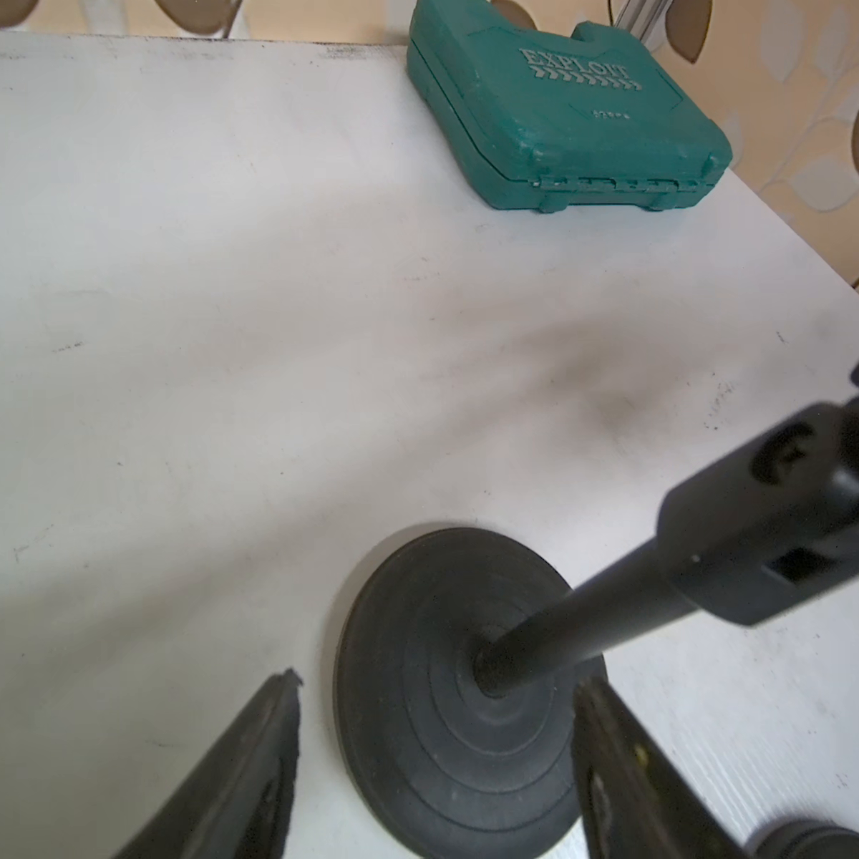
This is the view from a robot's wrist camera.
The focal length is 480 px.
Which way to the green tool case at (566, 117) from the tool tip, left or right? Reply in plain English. To line up with the green tool case at (566, 117), the gripper must shift right.
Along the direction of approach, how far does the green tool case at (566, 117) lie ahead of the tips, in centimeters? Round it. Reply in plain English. For the fingertips to be even with the green tool case at (566, 117), the arm must advance 34 centimeters.
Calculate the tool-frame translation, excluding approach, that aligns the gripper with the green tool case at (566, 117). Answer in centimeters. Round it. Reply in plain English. In gripper coordinates, pointing the fingers straight at the green tool case at (566, 117) calls for a shift of 9 centimeters right and 12 centimeters up.
